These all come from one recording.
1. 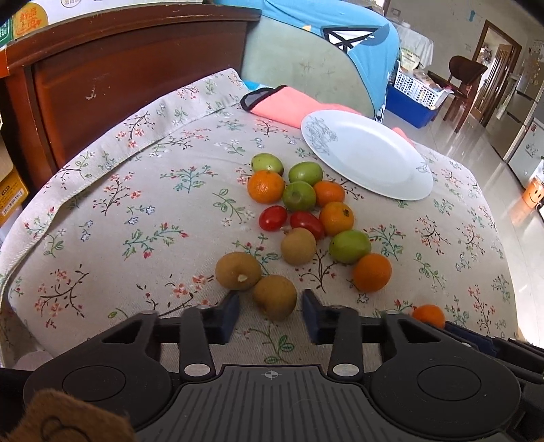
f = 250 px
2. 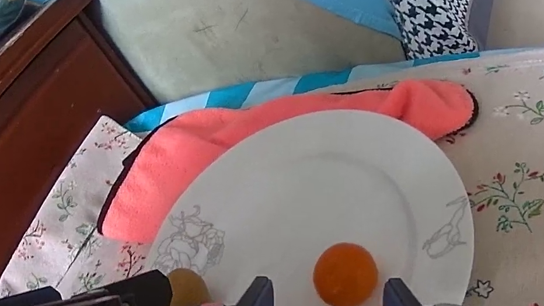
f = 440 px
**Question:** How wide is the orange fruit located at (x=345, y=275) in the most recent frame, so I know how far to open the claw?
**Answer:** 3.2 centimetres

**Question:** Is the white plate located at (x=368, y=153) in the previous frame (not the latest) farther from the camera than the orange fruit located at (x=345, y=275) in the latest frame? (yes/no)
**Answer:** yes

